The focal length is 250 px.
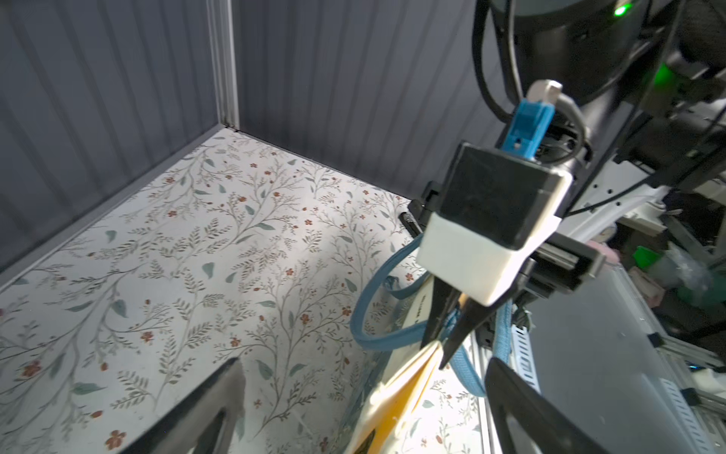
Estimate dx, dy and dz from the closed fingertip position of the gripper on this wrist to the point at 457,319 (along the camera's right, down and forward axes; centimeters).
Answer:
(5.9, 0.4, 6.3)

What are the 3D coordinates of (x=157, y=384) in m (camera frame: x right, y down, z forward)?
(-0.262, 0.189, 0.323)

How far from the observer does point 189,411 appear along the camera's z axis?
0.069 metres

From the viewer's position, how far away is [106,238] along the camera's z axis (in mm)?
421

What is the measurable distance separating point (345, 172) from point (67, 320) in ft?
2.076

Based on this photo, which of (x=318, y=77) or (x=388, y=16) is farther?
(x=318, y=77)

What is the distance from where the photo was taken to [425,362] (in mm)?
152

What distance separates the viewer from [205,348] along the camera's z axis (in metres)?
0.362

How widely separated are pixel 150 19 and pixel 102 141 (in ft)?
0.722

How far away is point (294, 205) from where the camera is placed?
0.590 metres

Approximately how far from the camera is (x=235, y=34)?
0.619 metres

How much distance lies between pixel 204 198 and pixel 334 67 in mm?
411

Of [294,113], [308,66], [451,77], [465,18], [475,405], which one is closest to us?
[475,405]

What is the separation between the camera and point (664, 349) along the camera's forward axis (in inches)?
24.62

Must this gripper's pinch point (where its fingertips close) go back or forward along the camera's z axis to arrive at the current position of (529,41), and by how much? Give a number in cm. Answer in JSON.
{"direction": "forward", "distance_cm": 2.1}

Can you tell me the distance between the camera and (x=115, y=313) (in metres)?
0.357

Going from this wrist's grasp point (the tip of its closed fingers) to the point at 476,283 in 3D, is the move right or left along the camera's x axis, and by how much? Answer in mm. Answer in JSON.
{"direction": "right", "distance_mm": 37}

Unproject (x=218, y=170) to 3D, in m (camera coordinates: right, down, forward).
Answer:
(-0.335, -0.120, 0.591)

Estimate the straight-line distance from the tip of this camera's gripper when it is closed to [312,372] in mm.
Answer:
336

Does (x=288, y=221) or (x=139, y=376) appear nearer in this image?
(x=139, y=376)

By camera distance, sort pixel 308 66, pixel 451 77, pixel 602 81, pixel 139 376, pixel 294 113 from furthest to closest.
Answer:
pixel 294 113 → pixel 308 66 → pixel 451 77 → pixel 139 376 → pixel 602 81

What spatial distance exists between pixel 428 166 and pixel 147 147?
26.32 inches

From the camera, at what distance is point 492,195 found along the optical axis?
80 mm

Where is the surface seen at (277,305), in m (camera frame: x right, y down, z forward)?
(-0.145, 0.127, 0.431)

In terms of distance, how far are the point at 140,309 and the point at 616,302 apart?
3.565ft

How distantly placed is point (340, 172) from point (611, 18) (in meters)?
0.718

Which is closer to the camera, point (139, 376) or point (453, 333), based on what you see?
point (453, 333)
